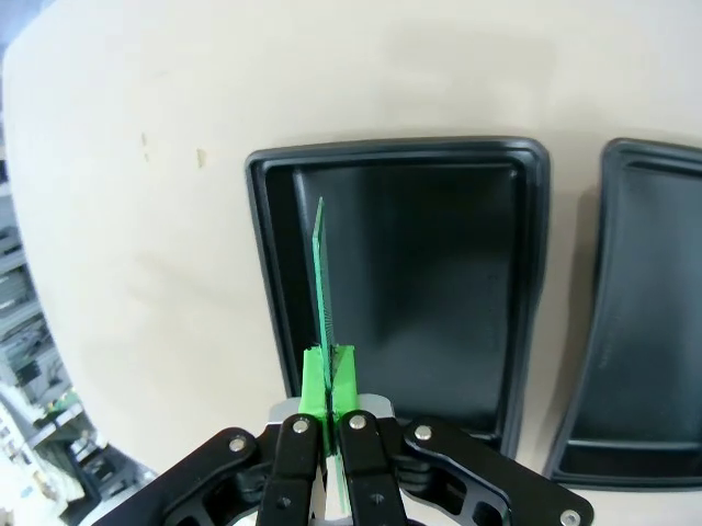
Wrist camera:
**Question:** Estimate, in the real 3D scene, the distance from the tray near <394, 149> to the surface at <111, 103>. Give it in cm. No need to be exact. Answer in JSON.
**Answer:** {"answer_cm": 24}

**Question:** So how far away from us is the surface at <111, 103> in this picture, in cm? No need to be exact. Answer in JSON.
**Answer:** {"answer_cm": 25}

**Question:** Give me the range from the camera to the tray near <394, 149>. Give it in cm. No need to be exact. Answer in JSON.
**Answer:** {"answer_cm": 16}

**Question:** Which sits further from the lens, the surface at <43, 123> or the surface at <476, 32>? Answer in JSON.
**Answer:** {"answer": "surface at <43, 123>"}

**Question:** What is the depth value of the surface at <91, 353>, in cm? No need to be exact. Answer in JSON.
**Answer:** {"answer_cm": 40}

**Question:** Estimate how far the surface at <91, 353> lies from the surface at <43, 123> in the physical scene. Give it in cm. No need to be exact. Answer in JSON.
**Answer:** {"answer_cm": 27}

